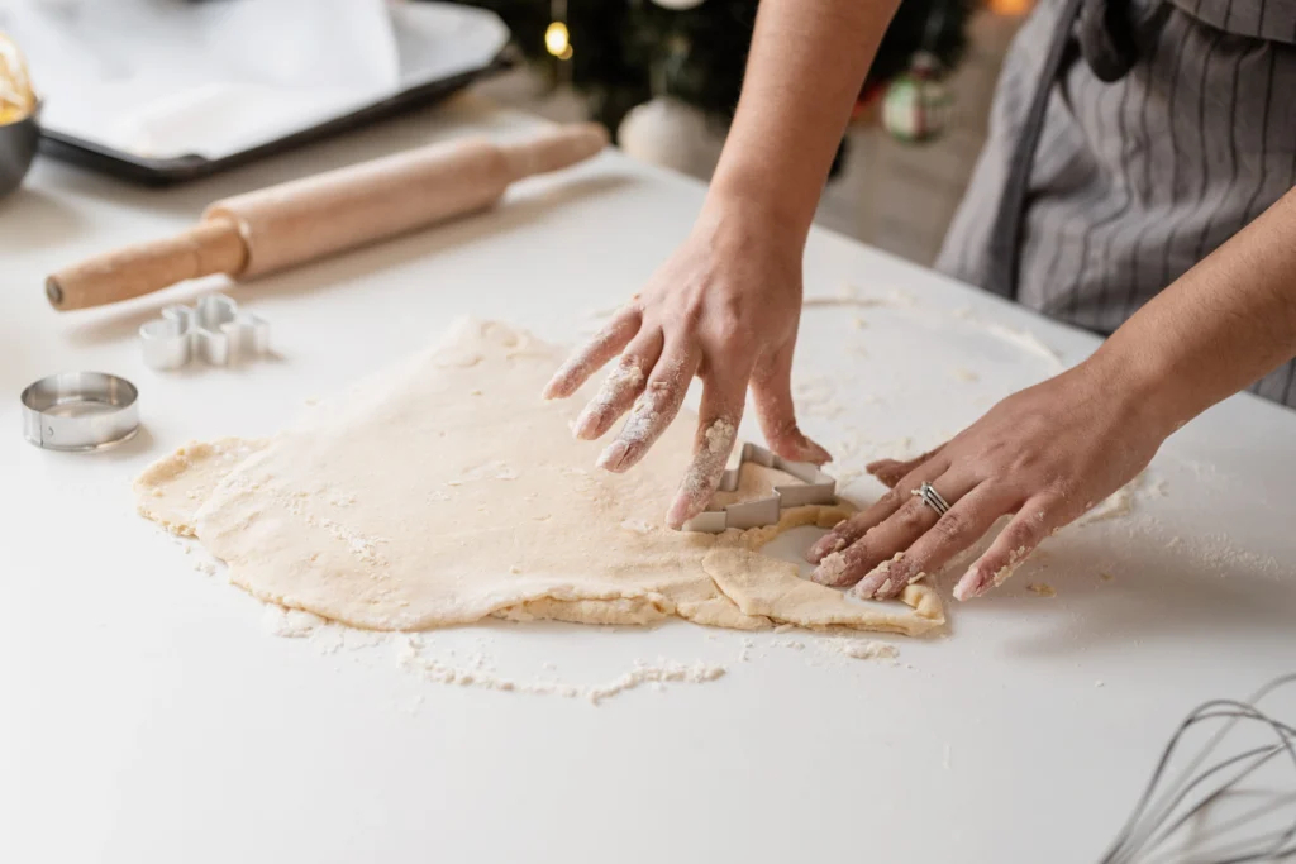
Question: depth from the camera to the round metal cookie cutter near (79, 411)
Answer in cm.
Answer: 103.3 centimetres

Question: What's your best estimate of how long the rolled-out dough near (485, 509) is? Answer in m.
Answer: 0.404 metres

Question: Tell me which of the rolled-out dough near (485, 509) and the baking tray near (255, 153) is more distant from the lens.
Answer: The baking tray

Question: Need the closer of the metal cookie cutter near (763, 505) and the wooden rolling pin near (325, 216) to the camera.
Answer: The metal cookie cutter

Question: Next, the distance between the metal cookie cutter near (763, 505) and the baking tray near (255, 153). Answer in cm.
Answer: 51.9 centimetres

